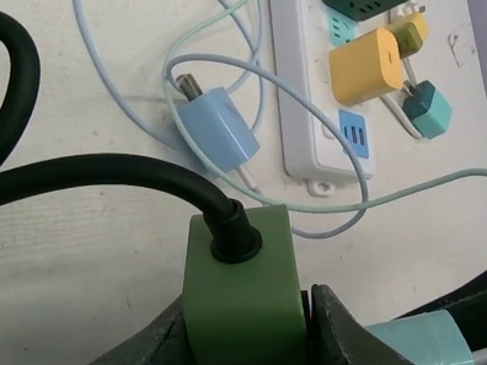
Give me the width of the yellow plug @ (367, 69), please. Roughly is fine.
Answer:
5 centimeters
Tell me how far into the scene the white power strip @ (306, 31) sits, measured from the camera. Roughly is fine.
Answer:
33 centimeters
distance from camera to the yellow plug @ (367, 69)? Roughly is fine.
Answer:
32 centimeters
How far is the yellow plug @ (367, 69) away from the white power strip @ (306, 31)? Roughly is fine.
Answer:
5 centimeters
